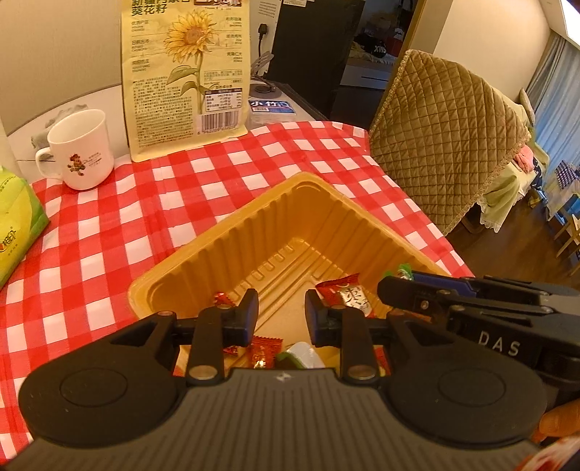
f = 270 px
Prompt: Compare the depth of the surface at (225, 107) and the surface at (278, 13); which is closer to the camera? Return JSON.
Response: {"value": "surface at (225, 107)"}

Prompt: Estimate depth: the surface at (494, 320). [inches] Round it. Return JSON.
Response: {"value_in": 3}

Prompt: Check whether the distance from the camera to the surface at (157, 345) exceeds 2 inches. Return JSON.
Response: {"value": true}

